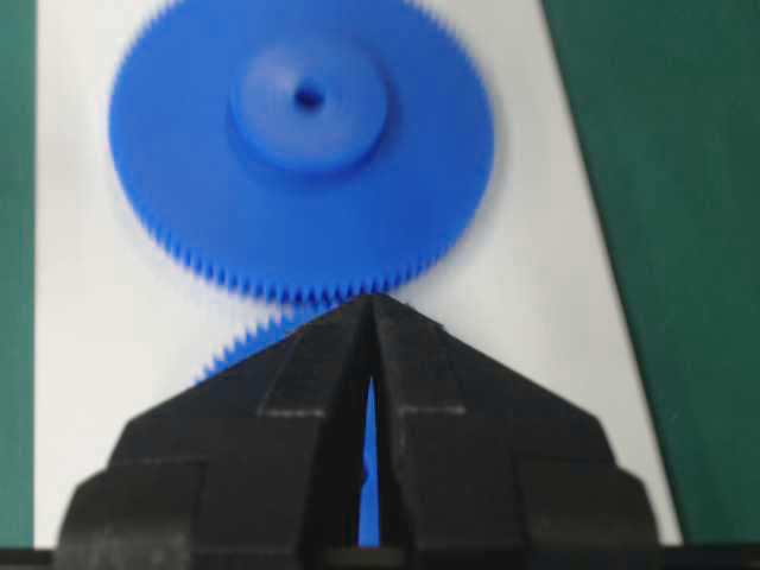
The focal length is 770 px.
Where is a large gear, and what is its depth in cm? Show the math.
Pixel: (303, 143)
Edges: (112, 150), (492, 150)
Span in the image = 492 - 112 = 380 px
Actual span ≈ 15.6 cm
Distance = focal length × actual span / span in the image = 770 × 15.6 / 380 = 31.6 cm
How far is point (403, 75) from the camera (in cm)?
33.5
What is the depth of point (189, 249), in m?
0.294
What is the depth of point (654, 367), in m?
0.320
